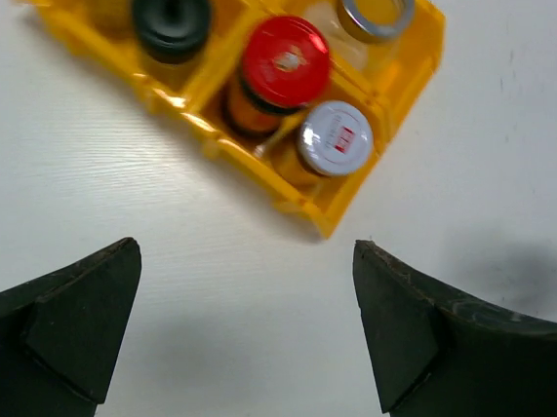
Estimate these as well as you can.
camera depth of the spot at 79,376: 0.099 meters
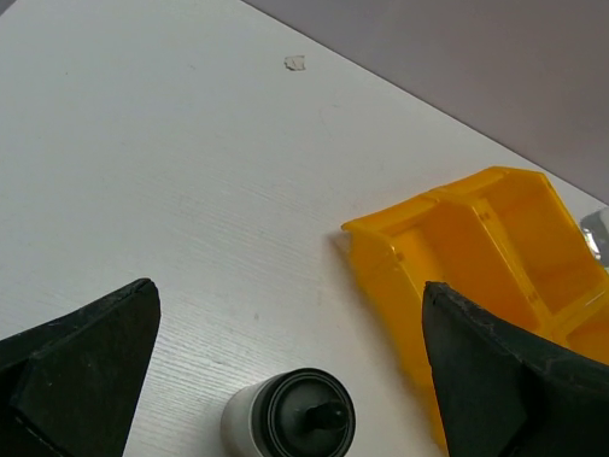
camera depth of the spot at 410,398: 0.438 meters
